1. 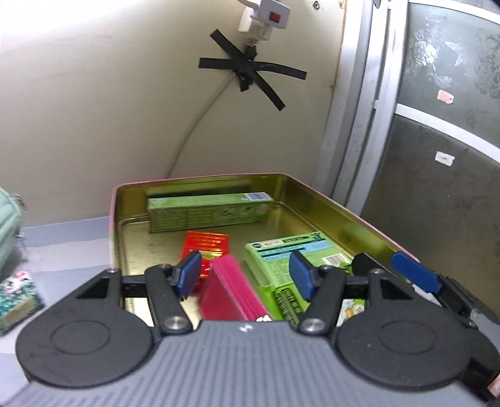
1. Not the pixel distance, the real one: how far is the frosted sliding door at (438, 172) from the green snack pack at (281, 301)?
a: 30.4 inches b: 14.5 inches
b
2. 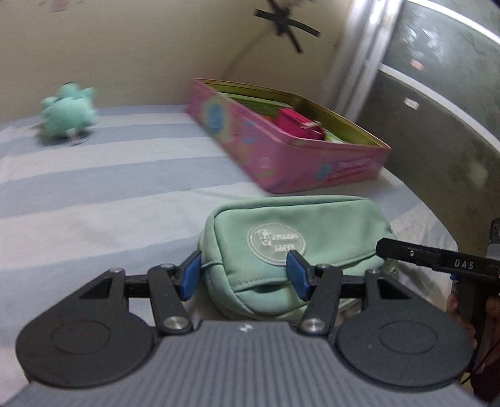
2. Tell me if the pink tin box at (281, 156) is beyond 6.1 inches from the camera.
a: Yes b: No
a
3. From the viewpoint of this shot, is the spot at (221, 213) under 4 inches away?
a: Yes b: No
b
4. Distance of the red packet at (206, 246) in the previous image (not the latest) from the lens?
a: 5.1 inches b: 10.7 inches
b
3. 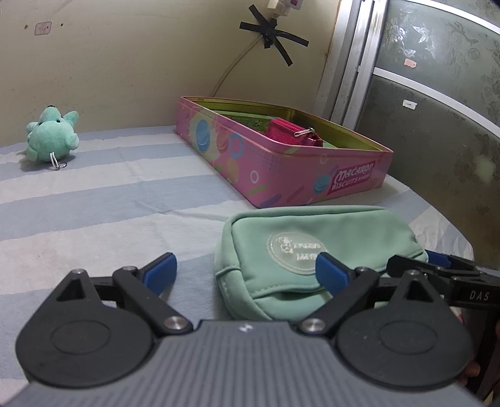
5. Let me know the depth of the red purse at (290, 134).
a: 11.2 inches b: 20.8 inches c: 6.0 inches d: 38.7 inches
a
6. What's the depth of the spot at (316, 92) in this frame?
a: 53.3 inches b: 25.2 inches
b
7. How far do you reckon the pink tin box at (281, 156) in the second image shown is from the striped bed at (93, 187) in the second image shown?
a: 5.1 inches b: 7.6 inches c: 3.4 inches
b
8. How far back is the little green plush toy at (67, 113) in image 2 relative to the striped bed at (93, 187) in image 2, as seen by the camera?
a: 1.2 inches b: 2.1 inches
a
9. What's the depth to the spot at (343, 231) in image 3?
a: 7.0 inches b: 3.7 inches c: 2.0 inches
a
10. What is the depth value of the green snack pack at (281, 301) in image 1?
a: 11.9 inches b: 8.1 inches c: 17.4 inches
b
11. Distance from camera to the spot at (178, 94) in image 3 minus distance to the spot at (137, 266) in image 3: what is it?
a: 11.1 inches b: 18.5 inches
a
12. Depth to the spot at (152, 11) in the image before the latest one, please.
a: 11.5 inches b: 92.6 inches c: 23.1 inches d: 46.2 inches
a
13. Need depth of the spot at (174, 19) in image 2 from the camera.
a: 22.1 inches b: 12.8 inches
b
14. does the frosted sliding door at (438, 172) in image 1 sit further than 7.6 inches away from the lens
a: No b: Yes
b
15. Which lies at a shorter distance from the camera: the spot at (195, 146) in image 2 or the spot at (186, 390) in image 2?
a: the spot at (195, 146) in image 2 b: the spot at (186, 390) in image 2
b
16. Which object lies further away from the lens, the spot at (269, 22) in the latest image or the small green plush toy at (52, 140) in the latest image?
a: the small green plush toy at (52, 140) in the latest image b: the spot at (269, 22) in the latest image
b
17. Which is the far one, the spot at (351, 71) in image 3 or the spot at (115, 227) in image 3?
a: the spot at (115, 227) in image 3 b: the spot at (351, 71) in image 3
b
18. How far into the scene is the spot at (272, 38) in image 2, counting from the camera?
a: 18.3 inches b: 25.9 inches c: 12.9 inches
a
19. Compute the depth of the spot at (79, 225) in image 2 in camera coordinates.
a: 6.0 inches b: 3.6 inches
a
